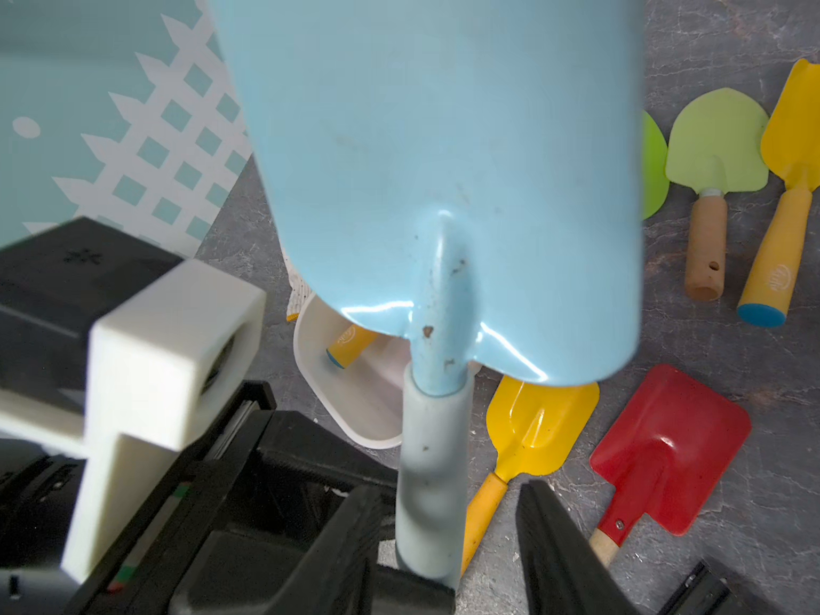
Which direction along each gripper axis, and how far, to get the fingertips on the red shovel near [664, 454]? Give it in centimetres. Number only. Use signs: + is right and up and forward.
(15.1, -11.1, 12.3)
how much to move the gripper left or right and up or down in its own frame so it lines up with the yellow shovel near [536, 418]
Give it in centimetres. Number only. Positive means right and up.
(6.9, -11.5)
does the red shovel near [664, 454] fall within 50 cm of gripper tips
Yes.
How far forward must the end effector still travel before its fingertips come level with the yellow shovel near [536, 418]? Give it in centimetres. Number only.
16.0
